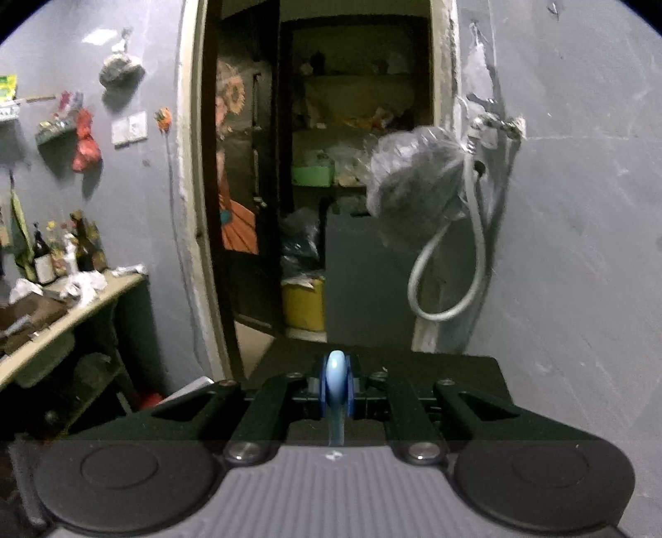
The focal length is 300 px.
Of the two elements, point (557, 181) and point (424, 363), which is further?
point (424, 363)

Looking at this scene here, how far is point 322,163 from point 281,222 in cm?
51.3

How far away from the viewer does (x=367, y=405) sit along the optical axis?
0.091 metres

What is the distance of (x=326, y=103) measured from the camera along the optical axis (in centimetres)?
181.4

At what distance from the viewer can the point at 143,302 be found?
3.443 ft

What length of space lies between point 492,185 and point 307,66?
68.86 inches

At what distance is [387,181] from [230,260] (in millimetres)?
1565

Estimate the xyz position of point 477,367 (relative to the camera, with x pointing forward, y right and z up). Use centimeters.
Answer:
(56.9, 29.1, -16.4)

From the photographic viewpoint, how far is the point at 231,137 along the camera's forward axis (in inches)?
61.68

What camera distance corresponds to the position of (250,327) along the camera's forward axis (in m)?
2.080

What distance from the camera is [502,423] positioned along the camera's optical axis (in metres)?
0.061

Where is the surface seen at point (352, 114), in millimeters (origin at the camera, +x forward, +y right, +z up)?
(1821, 116, 1147)

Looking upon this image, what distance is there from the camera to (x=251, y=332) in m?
2.032

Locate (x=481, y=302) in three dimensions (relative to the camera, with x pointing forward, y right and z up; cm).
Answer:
(74.8, 38.6, -4.0)

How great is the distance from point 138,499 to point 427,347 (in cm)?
95.4

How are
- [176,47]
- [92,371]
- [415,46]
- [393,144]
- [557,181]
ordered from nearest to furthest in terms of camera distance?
[557,181] → [393,144] → [176,47] → [92,371] → [415,46]

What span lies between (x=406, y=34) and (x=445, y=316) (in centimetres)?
191.0

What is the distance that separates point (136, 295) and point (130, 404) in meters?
0.561

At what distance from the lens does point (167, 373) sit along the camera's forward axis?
119.2 cm

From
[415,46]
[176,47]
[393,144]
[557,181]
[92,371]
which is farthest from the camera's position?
[415,46]

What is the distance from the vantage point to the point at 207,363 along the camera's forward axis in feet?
3.672

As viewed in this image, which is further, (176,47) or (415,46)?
(415,46)

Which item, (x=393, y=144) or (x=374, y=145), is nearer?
(x=393, y=144)
